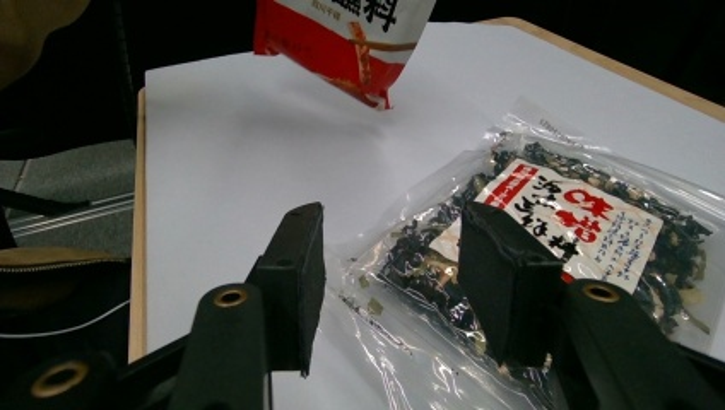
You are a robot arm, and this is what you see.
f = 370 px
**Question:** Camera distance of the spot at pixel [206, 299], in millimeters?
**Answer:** Estimated at 68 mm.

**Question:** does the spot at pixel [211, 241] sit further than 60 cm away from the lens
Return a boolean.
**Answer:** False

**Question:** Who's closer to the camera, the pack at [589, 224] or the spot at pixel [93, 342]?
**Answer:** It looks like the pack at [589, 224] is nearer.

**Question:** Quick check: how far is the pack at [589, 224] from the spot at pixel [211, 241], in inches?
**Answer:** Somewhere around 9.7 in.

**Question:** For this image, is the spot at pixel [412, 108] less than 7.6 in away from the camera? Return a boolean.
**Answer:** False

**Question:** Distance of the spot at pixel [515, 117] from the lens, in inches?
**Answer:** The depth is 13.1 in.

